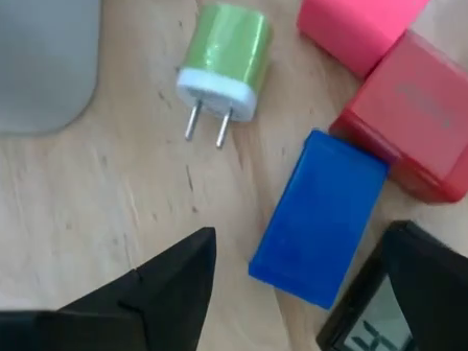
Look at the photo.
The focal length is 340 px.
distance from the display at pixel x=370, y=338 to the red plug block at pixel x=427, y=113 (centimetres)? Round it. Say it as you would aloud.
nine centimetres
Before the grasp: does the blue block at pixel x=317, y=218 fit within a 5 centimetres grip aperture? Reply YES or NO.
YES
What is the distance between the camera and the green plug at pixel x=227, y=60 (centimetres)? Round it. Say it as you would aloud.
twelve centimetres
Longest side of the blue block at pixel x=317, y=218 — how long (centimetres)? Round it. Say it as you would aloud.
six centimetres
